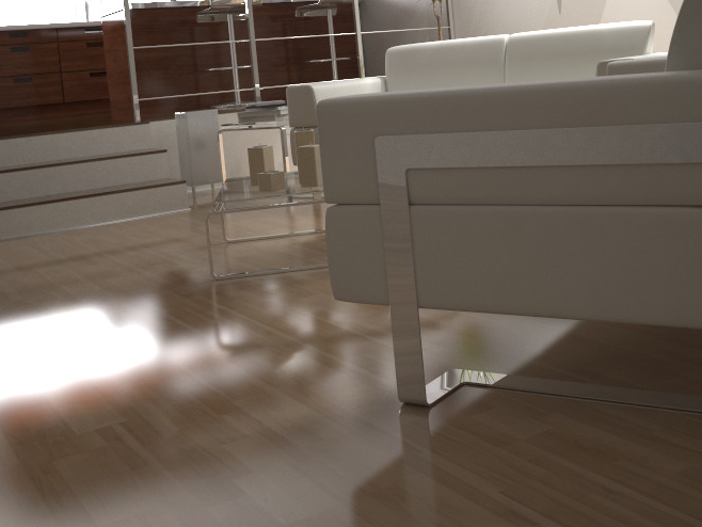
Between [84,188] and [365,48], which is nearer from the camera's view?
[84,188]

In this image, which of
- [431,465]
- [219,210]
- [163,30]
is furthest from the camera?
[163,30]

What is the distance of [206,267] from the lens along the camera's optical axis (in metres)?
3.30

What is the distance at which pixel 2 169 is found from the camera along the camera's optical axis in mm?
4662

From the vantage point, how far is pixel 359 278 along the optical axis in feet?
5.91

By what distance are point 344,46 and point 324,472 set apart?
20.2 feet

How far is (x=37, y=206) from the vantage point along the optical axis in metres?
4.45

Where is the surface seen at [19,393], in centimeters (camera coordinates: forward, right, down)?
(214, -71, 27)

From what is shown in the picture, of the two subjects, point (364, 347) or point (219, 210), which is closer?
point (364, 347)

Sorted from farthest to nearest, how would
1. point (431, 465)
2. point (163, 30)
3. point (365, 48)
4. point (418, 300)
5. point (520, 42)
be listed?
point (365, 48), point (163, 30), point (520, 42), point (418, 300), point (431, 465)

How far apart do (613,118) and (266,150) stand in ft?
6.62

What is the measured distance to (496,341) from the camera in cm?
212

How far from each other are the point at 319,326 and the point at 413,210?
767 mm

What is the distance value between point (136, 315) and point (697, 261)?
1731mm

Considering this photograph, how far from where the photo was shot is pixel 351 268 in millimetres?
1806

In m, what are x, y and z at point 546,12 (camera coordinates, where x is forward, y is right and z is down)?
(5.50, 1.20, -1.52)

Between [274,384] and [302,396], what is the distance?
0.35 ft

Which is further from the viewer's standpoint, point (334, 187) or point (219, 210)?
point (219, 210)

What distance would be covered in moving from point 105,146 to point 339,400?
3547 millimetres

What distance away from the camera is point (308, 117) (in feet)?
14.6

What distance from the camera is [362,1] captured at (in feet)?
24.1

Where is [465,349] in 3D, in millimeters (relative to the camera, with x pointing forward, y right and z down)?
(2092, 251, 184)

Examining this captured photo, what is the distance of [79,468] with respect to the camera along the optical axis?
1693mm
